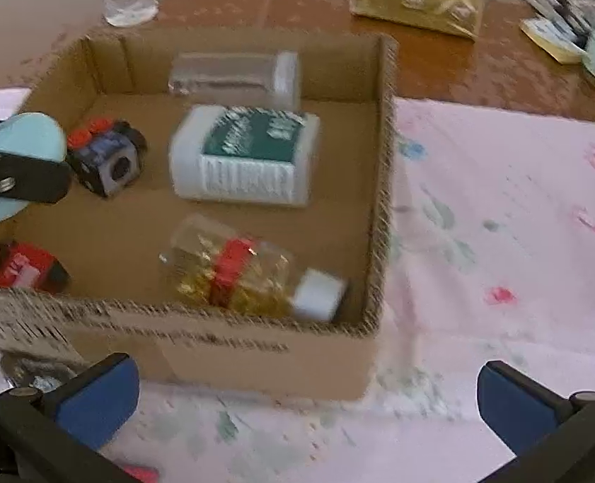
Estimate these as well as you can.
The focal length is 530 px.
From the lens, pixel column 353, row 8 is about 50.3cm away.
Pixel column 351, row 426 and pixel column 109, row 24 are 49.6cm apart.
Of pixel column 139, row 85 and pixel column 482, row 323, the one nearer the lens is pixel column 482, row 323.
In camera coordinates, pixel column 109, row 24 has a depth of 52.9cm.
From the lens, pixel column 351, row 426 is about 25.5cm away.
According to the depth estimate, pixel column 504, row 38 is 48.8cm from the camera.
